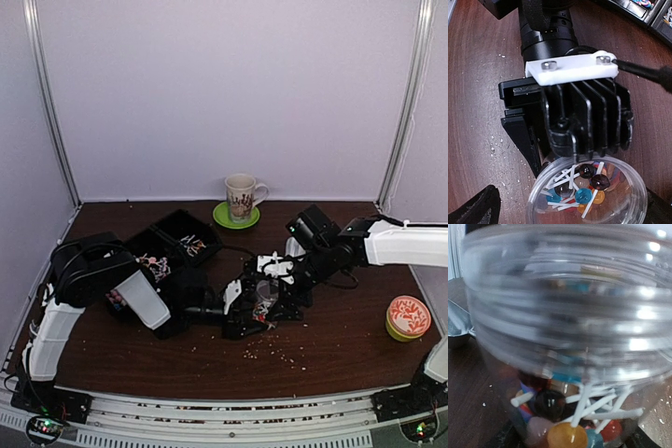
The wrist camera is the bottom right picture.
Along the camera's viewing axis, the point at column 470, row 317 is 188 mm out.
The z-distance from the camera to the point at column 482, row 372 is 152 mm.
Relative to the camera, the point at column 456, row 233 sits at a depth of 460 mm.
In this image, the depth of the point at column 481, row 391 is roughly 132 mm.
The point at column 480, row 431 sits 100 mm from the camera.
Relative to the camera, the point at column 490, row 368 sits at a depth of 157 mm.
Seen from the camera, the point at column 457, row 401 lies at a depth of 119 mm.
